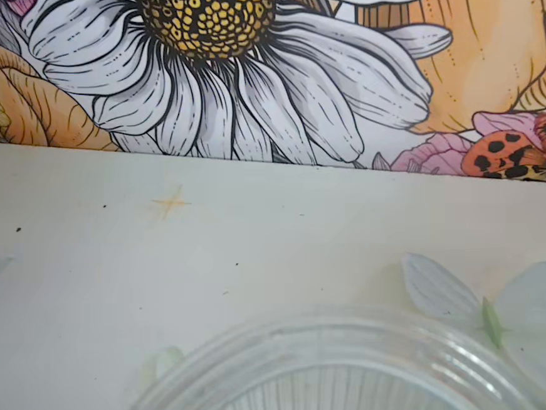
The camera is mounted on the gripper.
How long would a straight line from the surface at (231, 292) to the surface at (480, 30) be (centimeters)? Best guess: 22.5 cm.
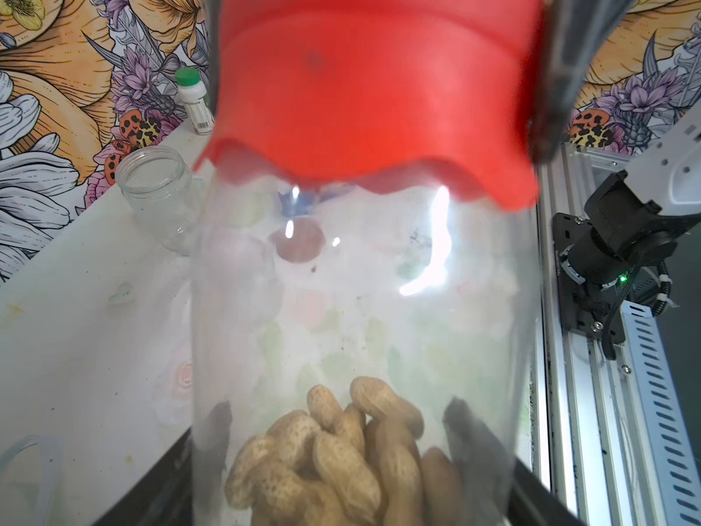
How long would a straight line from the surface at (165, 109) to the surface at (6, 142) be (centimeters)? Best guess: 27.6 cm.
